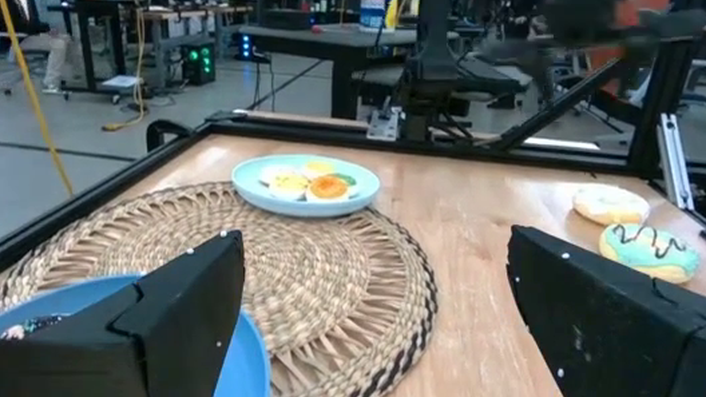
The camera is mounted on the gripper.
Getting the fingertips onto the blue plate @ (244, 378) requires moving 6.2 centimeters left, 15.0 centimeters down and 9.8 centimeters forward.
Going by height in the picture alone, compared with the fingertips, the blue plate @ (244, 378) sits lower.
